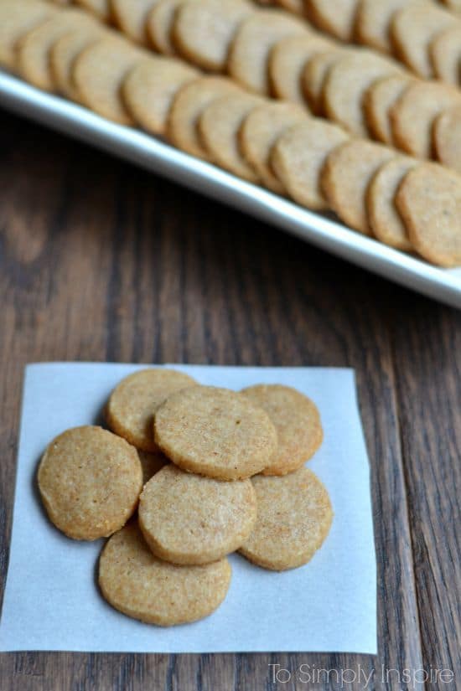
Input: Give the depth of the cracker at [157, 583] relative to the camera. Tell me briefly.
Output: About 36.9 centimeters from the camera.
Input: Let me know the depth of the stack of cracker at [189, 489]. Answer in a sentence.
Output: I'd say 37.8 centimeters.
Input: What's the depth to the surface at [422, 253]? Answer in a sentence.
Output: It's about 42.3 centimeters away.
Input: Does the surface at [398, 127] appear closer to the camera than the surface at [177, 415] in this picture? Return a boolean.
Output: False
Input: Camera-to-surface at [278, 27] range? Tell me briefly.
Output: Looks like 49.6 centimeters.
Input: Let me check the distance from the cracker at [157, 583] to the surface at [177, 415]. Tell me briefly.
Output: Straight line: 5.6 centimeters.
